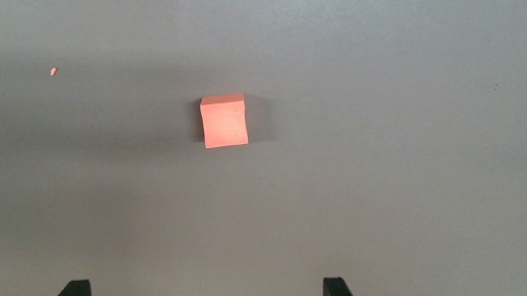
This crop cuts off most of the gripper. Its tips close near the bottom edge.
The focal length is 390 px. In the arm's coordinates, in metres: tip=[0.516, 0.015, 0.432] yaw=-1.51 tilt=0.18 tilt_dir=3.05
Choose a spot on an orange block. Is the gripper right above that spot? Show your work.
Orange block: at (223, 112)
Spot straight below the gripper: (230, 102)
Offset right in the image ≈ -0.010 m
Offset up in the image ≈ -0.012 m
Image right, in the arm's axes = (cos(yaw), sin(yaw)) = (cos(-1.51), sin(-1.51)) = (0.061, -0.998)
Image up, in the arm's axes = (-sin(yaw), cos(yaw)) = (0.998, 0.061)
Move = offset right * image right + offset up * image up = -0.010 * (0.061, -0.998) + (-0.012) * (0.998, 0.061) = (-0.013, 0.009) m
Goal = tip + move = (0.516, 0.015) + (-0.013, 0.009) = (0.503, 0.024) m
Length of the move = sqrt((-0.013)^2 + 0.009^2) = 0.016 m
Lined up (within 0.02 m)? 0.016 < 0.02, so yes
